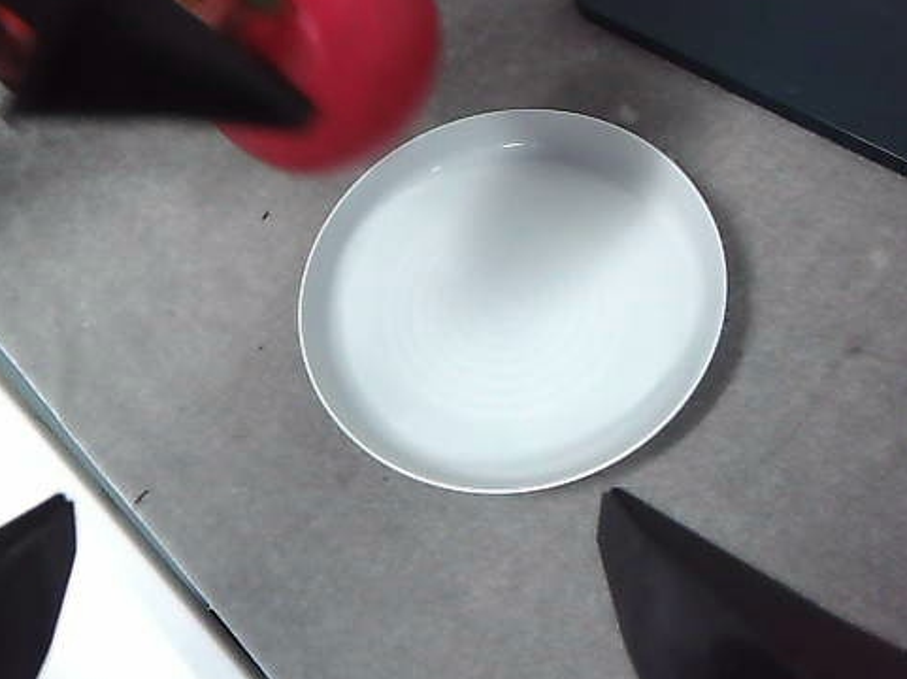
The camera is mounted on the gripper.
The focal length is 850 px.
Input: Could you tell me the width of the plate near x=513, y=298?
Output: 18.5 cm, roughly.
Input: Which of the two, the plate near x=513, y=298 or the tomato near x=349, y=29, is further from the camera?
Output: Looks like the plate.
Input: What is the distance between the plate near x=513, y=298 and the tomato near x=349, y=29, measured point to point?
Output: Looks like 18.7 cm.
